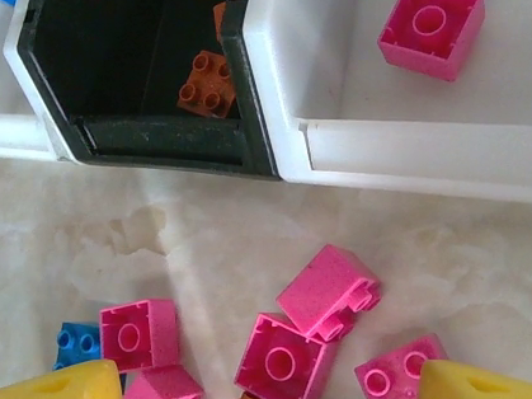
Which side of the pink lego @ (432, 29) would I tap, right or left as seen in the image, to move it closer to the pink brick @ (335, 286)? right
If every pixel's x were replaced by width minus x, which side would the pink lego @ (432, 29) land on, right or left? left
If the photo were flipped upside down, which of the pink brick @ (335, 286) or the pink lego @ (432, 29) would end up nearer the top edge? the pink brick
